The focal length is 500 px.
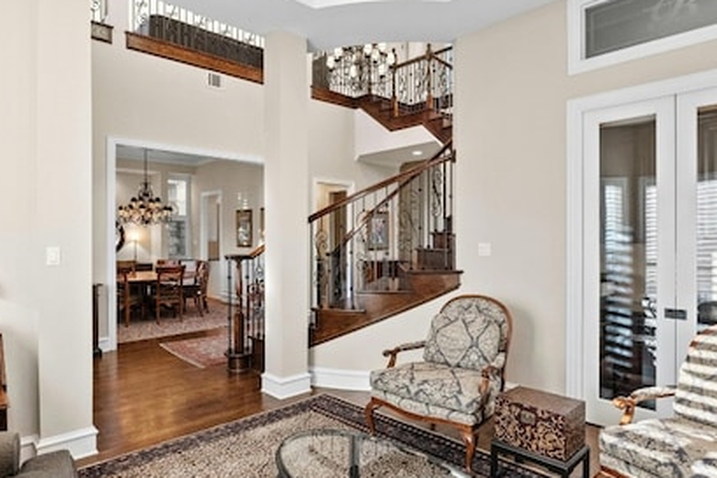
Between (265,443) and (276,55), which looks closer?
(265,443)

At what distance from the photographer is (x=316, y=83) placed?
8519 mm

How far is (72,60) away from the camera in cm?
317

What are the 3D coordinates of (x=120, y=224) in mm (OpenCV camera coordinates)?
(-4545, -267, 9568)

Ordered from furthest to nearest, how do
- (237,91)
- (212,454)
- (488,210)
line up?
(237,91) → (488,210) → (212,454)

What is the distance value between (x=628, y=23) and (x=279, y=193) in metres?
3.00

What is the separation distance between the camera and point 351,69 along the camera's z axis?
8.32 metres

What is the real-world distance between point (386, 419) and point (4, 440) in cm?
244

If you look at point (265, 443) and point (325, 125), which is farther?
point (325, 125)

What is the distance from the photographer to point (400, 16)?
4.21 metres

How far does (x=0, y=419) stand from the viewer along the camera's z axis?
2682mm

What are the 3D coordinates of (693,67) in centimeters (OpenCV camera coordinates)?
(213, -109, 312)

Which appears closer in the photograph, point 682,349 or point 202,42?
point 682,349

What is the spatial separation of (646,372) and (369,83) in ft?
21.0

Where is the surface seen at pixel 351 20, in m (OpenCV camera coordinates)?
(-0.06, -1.88, 4.27)

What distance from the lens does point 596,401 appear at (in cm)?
361

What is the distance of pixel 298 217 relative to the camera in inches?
178

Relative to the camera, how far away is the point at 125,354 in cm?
589

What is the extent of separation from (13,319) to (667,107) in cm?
440

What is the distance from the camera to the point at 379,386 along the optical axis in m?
3.38

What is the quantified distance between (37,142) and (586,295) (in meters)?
3.82

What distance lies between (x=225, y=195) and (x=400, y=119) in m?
4.12

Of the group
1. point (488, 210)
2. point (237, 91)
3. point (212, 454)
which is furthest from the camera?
point (237, 91)
